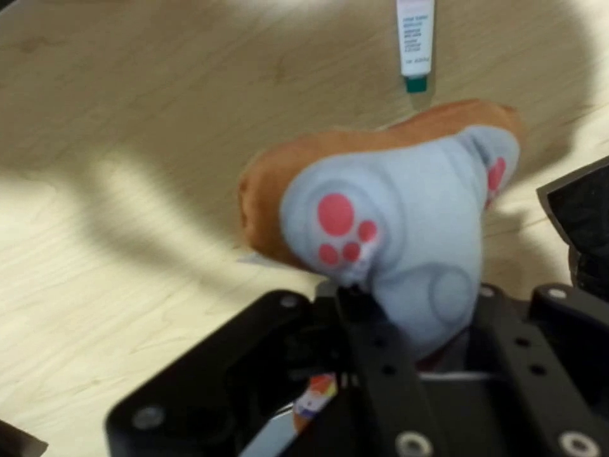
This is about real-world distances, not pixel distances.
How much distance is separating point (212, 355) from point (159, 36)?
0.690 ft

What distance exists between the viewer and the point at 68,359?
1.212 feet

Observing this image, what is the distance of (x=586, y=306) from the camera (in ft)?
0.39

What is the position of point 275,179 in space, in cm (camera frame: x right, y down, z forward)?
(-0.8, -1.2, 11.9)

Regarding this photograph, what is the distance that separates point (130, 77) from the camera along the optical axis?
26.3cm

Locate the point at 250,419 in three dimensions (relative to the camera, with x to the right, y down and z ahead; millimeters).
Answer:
(-12, 43, 104)

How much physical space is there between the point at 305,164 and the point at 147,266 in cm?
24.2

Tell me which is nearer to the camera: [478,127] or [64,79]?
[478,127]

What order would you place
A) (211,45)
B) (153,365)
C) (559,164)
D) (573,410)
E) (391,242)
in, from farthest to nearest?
(153,365)
(559,164)
(211,45)
(391,242)
(573,410)

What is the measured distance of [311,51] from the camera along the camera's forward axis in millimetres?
259

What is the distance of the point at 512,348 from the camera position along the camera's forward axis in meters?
0.10

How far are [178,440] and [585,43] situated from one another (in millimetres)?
289

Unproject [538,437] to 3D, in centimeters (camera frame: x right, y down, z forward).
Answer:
(3.6, 3.3, 7.3)

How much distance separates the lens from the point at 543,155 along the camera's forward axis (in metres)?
0.29

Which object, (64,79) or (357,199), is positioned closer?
(357,199)

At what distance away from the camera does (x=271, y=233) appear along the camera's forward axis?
122 millimetres

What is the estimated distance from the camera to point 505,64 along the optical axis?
0.27m

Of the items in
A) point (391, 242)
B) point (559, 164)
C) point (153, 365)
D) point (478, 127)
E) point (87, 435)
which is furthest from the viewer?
point (87, 435)

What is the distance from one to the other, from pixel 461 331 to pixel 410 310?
14 mm

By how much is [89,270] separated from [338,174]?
272 mm

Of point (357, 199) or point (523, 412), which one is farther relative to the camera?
point (357, 199)

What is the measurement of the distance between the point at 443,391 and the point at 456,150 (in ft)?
0.20

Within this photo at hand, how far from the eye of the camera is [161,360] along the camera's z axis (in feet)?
1.22
